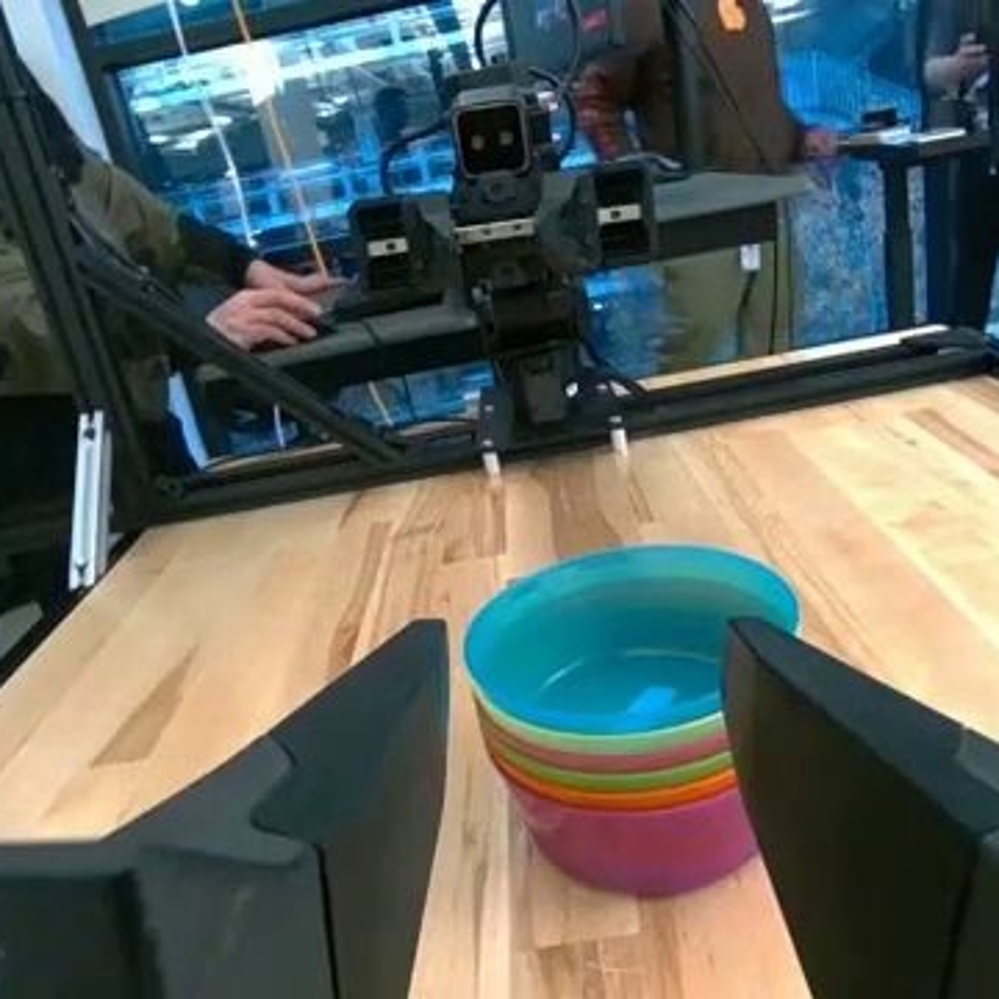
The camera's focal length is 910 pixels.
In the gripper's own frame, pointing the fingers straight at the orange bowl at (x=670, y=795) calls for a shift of 3.8 centimeters to the right and 12.3 centimeters down.
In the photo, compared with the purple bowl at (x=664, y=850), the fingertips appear higher.
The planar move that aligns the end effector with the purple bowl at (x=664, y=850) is 3.9 centimeters to the right and 15.1 centimeters down.
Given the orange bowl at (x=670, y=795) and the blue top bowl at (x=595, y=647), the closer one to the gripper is the orange bowl.
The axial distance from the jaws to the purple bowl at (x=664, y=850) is 13.5 centimeters.
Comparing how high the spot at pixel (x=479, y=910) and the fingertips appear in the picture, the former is lower.
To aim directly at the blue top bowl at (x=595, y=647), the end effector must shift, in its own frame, down.
